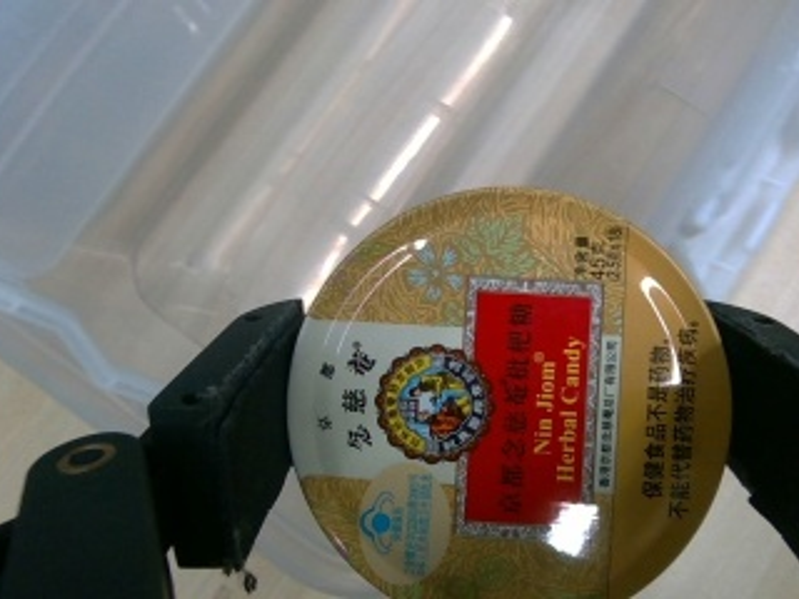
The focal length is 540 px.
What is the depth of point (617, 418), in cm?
8.0
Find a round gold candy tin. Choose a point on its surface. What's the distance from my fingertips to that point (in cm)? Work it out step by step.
Where the fingertips would meet: at (498, 335), depth ≈ 11.4 cm
Round gold candy tin: at (513, 393), depth ≈ 8.0 cm
Forward = object depth − fingertip depth = 8.0 − 11.4 = -3.4 cm
Right of the fingertips ≈ -0.1 cm
Down from the fingertips ≈ 0.6 cm
Total distance = √(forward² + right² + down²) = √((-3.4)² + (-0.1)² + 0.6²) = 3.5 cm
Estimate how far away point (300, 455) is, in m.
0.083
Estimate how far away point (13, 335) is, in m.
0.242
